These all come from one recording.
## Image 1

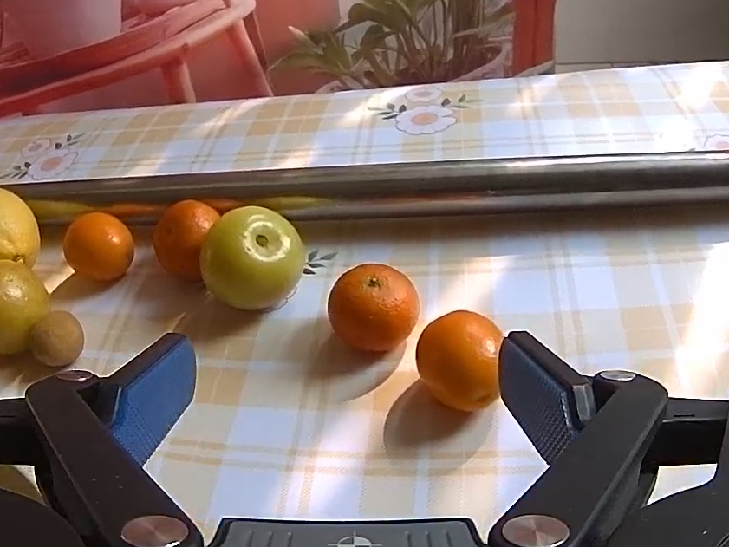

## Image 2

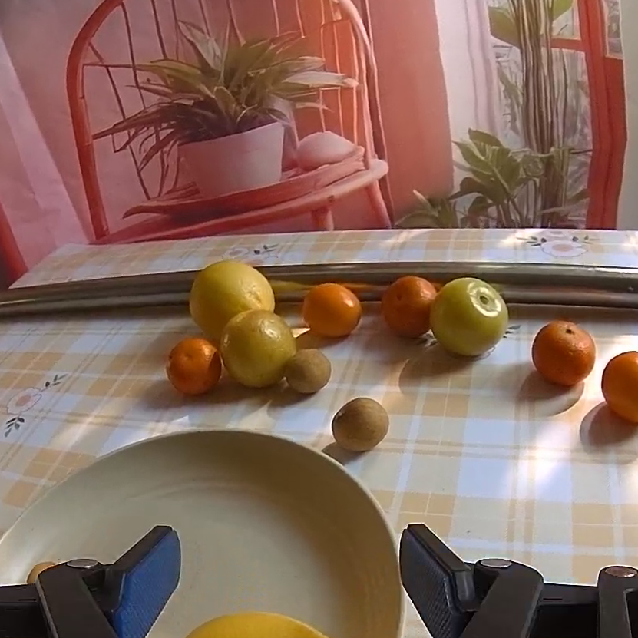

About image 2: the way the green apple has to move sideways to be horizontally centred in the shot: left.
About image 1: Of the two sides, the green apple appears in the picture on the left.
